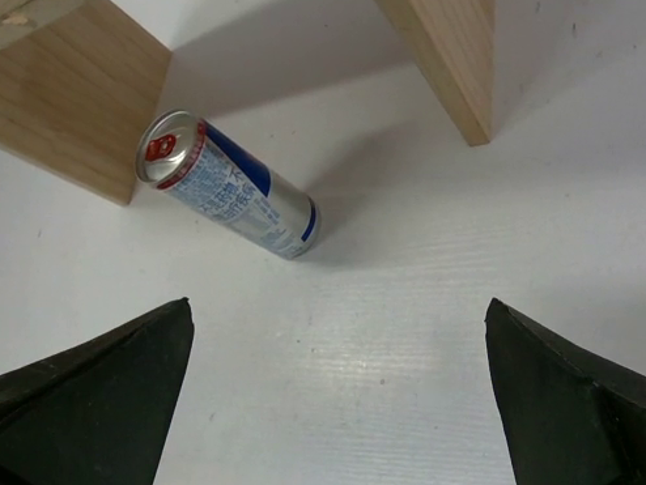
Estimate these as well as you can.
<question>The can located at (229, 186) is how far from the camera?
A: 32cm
B: 10cm
C: 14cm
D: 22cm</question>
<answer>A</answer>
<question>Say the depth of the point at (46, 49).
A: 82cm
B: 139cm
C: 49cm
D: 233cm</question>
<answer>C</answer>
<question>Going by depth from the camera, is the point at (208, 409) the nearer one relative to the point at (7, 450)?
A: No
B: Yes</question>
<answer>A</answer>
<question>distance from the point at (220, 106) to the point at (7, 450)?
A: 48cm
B: 89cm</question>
<answer>A</answer>
<question>How far is the point at (220, 106) from where the picture was taken?
A: 108cm
B: 53cm
C: 222cm</question>
<answer>B</answer>
<question>distance camera the point at (270, 479)
A: 35cm
B: 65cm</question>
<answer>A</answer>
